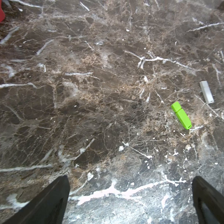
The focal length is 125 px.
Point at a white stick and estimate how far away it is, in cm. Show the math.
Pixel: (206, 94)
Opposite edges: (202, 81), (210, 103)
Apparent size = √((210 − 202)² + (103 − 81)²) = 23 px
Physical size ≈ 5.7 cm
Distance = focal length × physical size / apparent size = 125 × 5.7 / 23 = 31.0 cm
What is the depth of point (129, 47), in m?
0.28
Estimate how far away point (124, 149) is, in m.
0.22
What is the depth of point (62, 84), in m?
0.22
